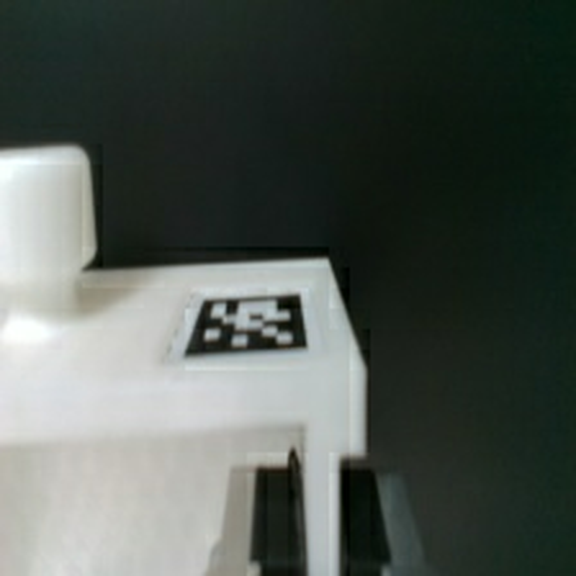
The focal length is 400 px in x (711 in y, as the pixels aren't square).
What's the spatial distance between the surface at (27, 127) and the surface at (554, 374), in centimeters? 14.1 cm
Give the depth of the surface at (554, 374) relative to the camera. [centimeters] 11.3 cm
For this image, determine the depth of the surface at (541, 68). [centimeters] 10.2 cm
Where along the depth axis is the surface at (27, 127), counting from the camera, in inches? 3.8 in
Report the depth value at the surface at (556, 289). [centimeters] 11.0 cm
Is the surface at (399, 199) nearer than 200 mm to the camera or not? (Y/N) Y
